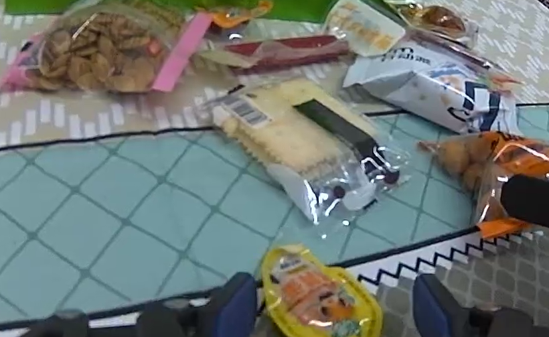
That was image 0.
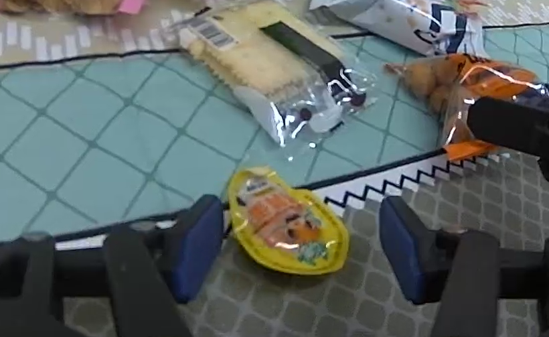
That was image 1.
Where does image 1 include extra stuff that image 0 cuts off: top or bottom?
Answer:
bottom
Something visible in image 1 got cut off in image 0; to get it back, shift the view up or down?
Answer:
down
